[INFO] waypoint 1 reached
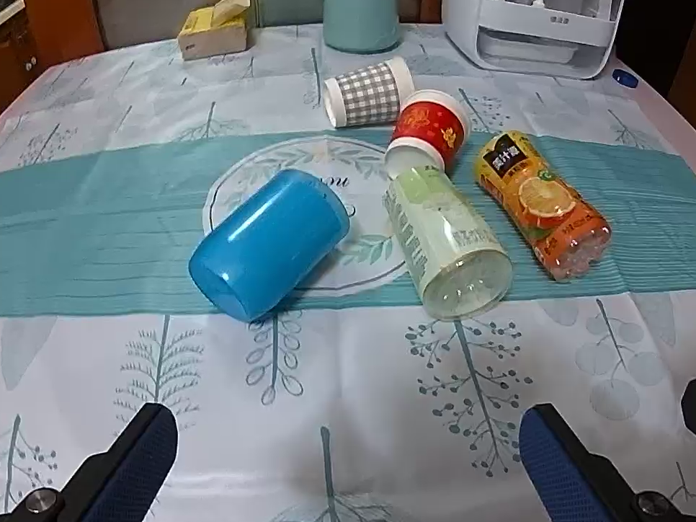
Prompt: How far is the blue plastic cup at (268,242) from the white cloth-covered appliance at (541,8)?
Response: roughly 0.513m

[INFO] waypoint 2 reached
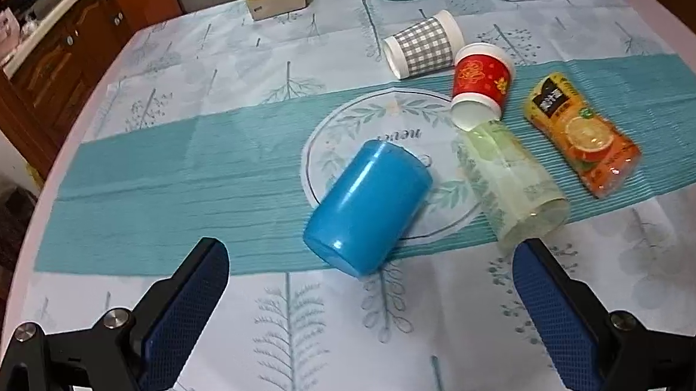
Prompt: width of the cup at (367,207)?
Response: The cup at (367,207): about 0.070m.

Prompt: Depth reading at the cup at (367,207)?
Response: Roughly 0.277m.

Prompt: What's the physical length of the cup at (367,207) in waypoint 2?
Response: Somewhere around 0.112m.

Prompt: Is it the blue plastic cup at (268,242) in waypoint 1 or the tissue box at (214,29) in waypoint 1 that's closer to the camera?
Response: The closer one is the blue plastic cup.

